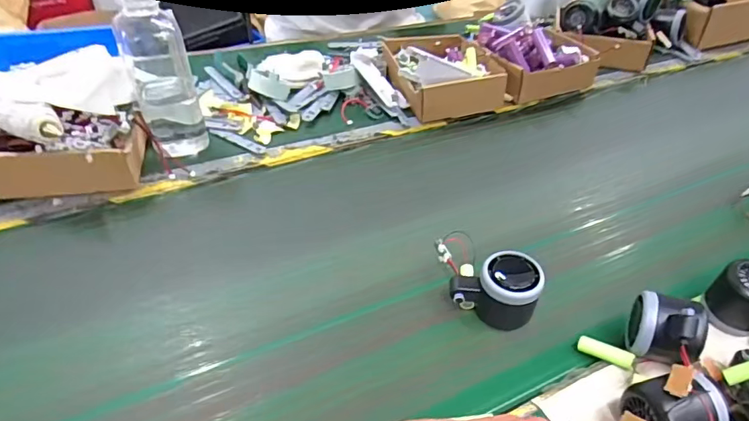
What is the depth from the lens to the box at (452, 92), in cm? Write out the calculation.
Edges: (387, 73), (507, 73)
Real span parallel to the image plane ≈ 17.8 cm
Apparent span = 507 − 387 = 120 px
Focal length ≈ 500 px
Distance = focal length × real span / apparent span = 500 × 17.8 / 120 = 74.2 cm
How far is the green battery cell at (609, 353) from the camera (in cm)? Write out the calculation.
Edges: (577, 341), (634, 363)
Real span parallel to the image plane ≈ 5.6 cm
Apparent span = √((634 − 577)² + (363 − 341)²) = 61 px
Distance = focal length × real span / apparent span = 500 × 5.6 / 61 = 45.9 cm
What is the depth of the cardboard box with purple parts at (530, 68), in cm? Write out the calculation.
Edges: (480, 45), (596, 51)
Real span parallel to the image plane ≈ 18.3 cm
Apparent span = √((596 − 480)² + (51 − 45)²) = 116 px
Distance = focal length × real span / apparent span = 500 × 18.3 / 116 = 78.9 cm
